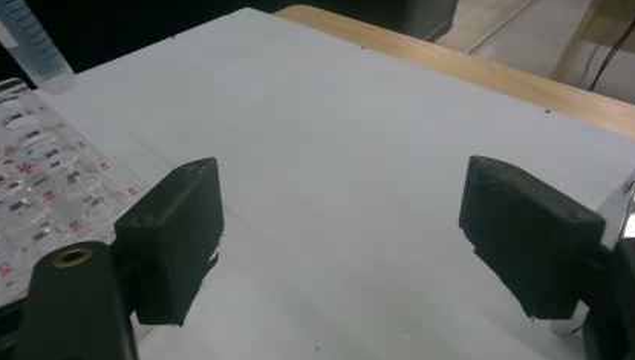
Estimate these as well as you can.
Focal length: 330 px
* **estimated 3D distance, the plate at (32, 187) to the point at (588, 225):** 0.197 m
* **the plate at (32, 187) camera range:** 0.145 m
* **the point at (208, 95) depth from viewpoint:** 0.321 m
* **more remote of the point at (19, 288) and the point at (588, 225):** The point at (19, 288)
* **the point at (296, 46) depth estimate:** 0.389 m
* **range to the point at (576, 98):** 0.345 m
* **the point at (78, 167) depth from viewpoint:** 0.154 m
* **real distance the point at (78, 167) to the point at (296, 46):** 0.292 m
